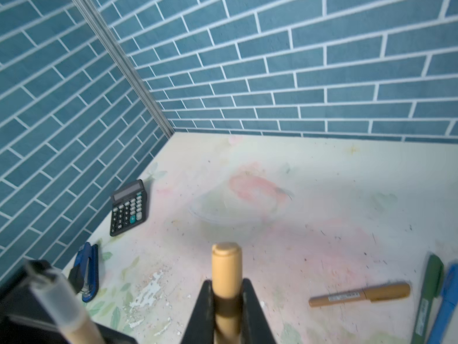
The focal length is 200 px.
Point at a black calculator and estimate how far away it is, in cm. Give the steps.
Location: (129, 199)
Opposite edges: (128, 229), (129, 183)
Size in the image = sqrt((129 - 128)^2 + (229 - 183)^2) = 46 px
Actual size ≈ 15.0 cm
Depth = focal length * actual size / size in the image = 200 * 15.0 / 46 = 65.2 cm
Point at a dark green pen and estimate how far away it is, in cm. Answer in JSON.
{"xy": [435, 267], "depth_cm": 28.1}
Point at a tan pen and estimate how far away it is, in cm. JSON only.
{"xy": [398, 290], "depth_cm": 28.0}
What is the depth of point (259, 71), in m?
0.479
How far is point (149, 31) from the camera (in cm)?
55.0
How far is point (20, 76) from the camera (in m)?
0.496
